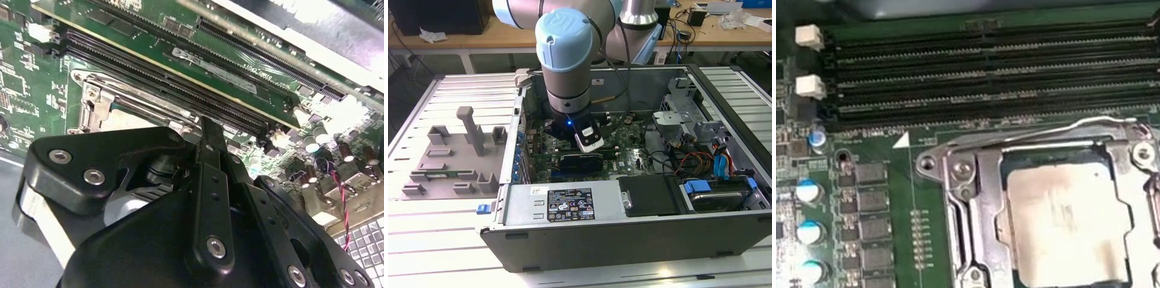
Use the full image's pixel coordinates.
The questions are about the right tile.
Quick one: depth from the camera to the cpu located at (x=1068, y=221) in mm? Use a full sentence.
The camera sees the cpu located at (x=1068, y=221) at a depth of 179 millimeters.
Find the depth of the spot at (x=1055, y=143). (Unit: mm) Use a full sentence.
The spot at (x=1055, y=143) sits 190 millimeters from the camera.
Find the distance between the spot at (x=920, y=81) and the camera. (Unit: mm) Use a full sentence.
The spot at (x=920, y=81) has a depth from the camera of 194 millimeters.
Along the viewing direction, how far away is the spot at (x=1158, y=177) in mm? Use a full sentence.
The distance from the camera to the spot at (x=1158, y=177) comes out to 189 millimeters.
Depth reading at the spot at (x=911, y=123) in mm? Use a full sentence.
The range from the camera to the spot at (x=911, y=123) is 190 millimeters.
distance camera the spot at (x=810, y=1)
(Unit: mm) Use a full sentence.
The scene depth at the spot at (x=810, y=1) is 186 millimeters.
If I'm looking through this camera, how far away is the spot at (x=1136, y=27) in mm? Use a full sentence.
The distance between the lens and the spot at (x=1136, y=27) is 206 millimeters.
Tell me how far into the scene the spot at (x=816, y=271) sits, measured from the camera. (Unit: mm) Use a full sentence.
Relative to the camera, the spot at (x=816, y=271) sits at a depth of 166 millimeters.
